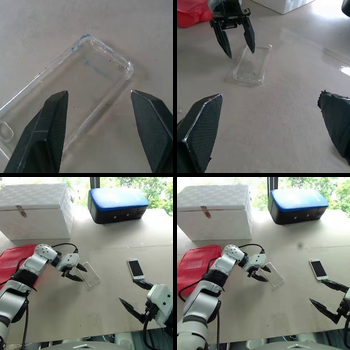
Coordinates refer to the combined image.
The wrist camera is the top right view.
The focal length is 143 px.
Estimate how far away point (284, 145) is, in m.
0.19
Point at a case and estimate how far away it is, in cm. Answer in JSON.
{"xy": [250, 65], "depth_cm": 29.5}
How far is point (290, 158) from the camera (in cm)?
18.2
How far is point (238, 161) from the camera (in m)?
0.18
